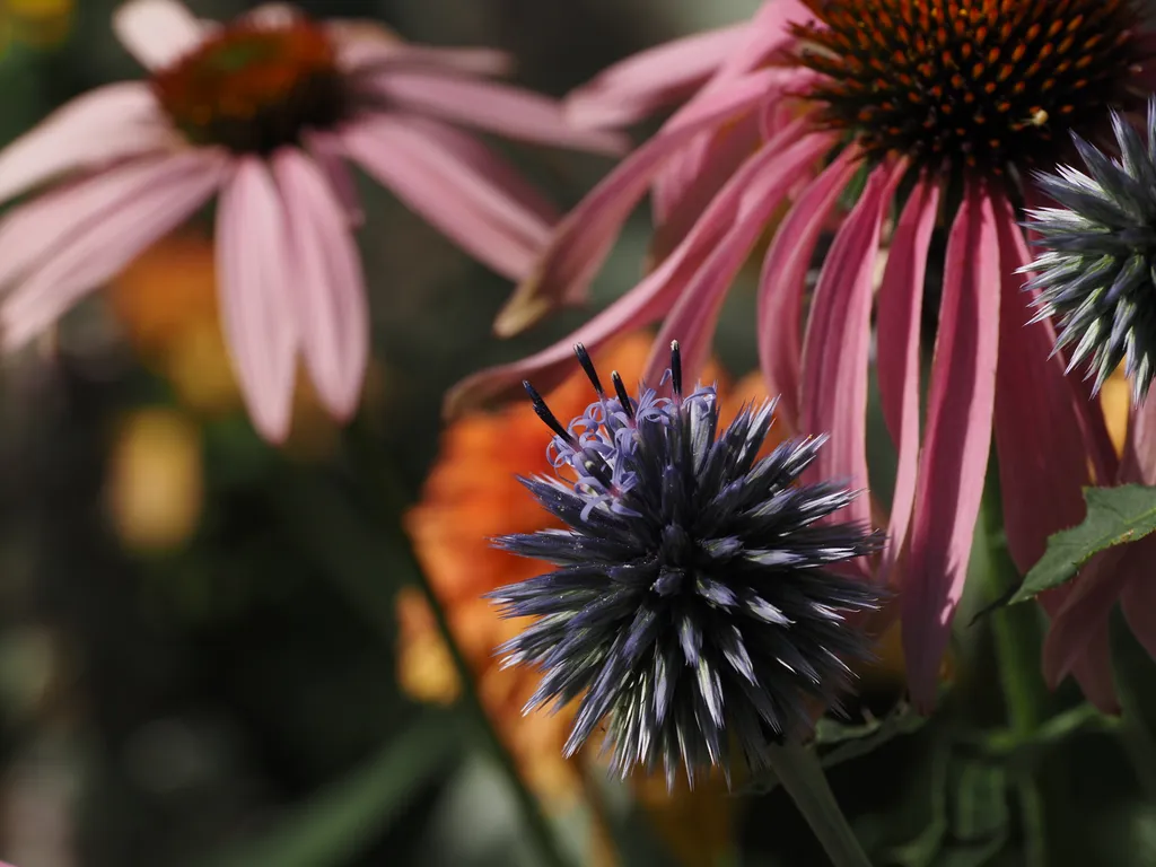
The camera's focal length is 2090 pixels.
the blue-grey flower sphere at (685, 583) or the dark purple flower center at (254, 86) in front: blue-grey flower sphere
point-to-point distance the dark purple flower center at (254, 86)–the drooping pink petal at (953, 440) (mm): 126
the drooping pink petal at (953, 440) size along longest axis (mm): 50
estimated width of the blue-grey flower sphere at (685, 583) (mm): 38
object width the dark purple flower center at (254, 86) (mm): 25
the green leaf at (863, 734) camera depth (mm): 185
